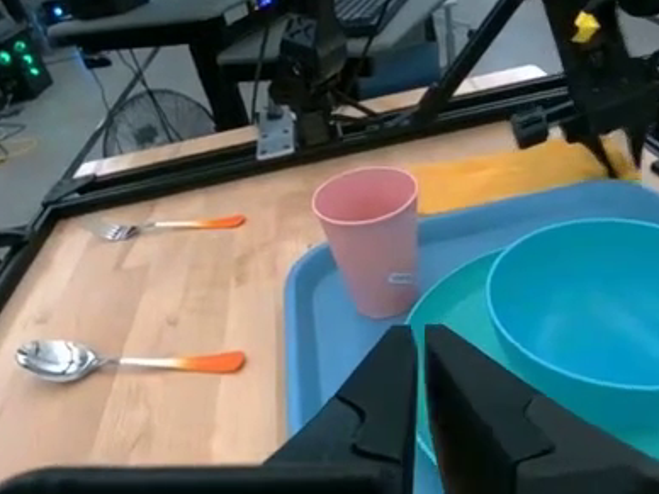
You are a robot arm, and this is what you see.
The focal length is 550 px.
The spot at (416, 124) nearer to the lens than the spot at (102, 38)? True or false?
Answer:
true
What's the camera depth reading for the spot at (493, 308)?
Answer:
33.4 centimeters
Depth to the spot at (306, 51), please.
Answer:
64.5 centimeters
